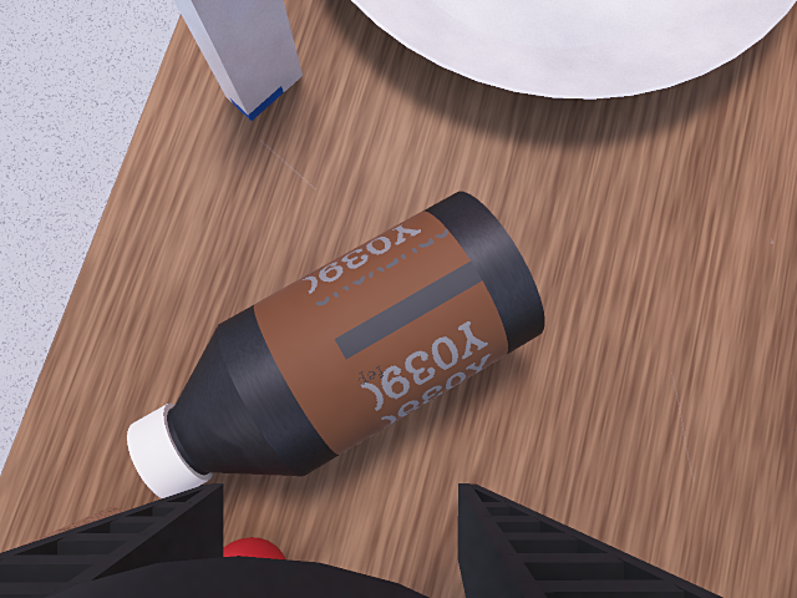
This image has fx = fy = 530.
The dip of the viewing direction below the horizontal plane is 80°.
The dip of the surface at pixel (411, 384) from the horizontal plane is 46°.
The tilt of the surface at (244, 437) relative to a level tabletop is 39°.
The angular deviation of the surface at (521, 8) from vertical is 90°.
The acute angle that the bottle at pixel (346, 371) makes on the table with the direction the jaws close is 30°.
